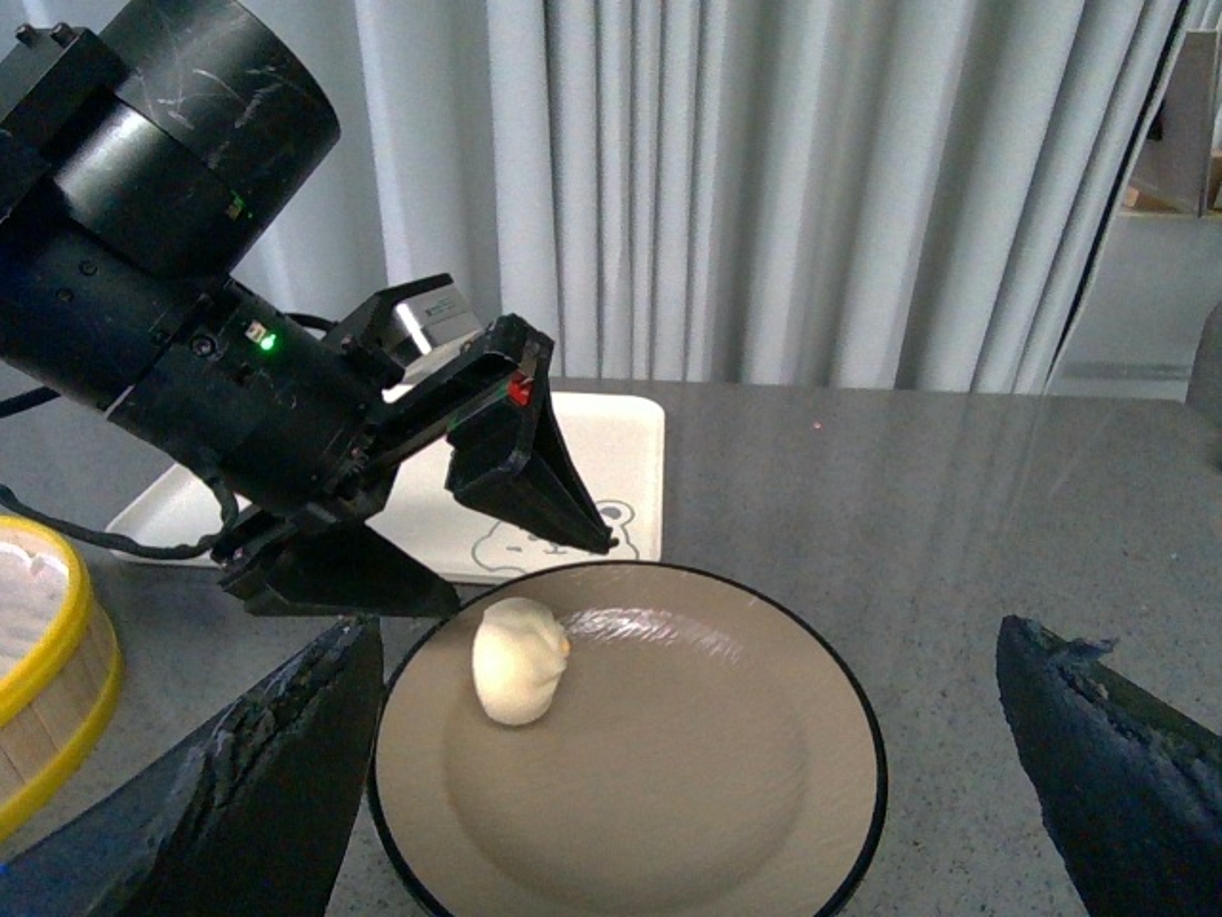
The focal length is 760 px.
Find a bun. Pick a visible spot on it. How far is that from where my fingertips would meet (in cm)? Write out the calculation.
Where the fingertips would meet: pixel (671, 638), depth ≈ 10.0 cm
Bun: pixel (520, 661), depth ≈ 35.0 cm
Ahead = object depth − fingertip depth = 35.0 − 10.0 = 25.0 cm
Right of the fingertips ≈ -5.0 cm
Down from the fingertips ≈ 6.7 cm
Straight-line distance = √(ahead² + right² + down²) = √(25.0² + (-5.0)² + 6.7²) = 26.4 cm
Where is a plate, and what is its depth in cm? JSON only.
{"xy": [669, 782], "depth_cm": 34.4}
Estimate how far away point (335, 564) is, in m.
0.28
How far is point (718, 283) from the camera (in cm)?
71.5
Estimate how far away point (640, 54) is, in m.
0.59
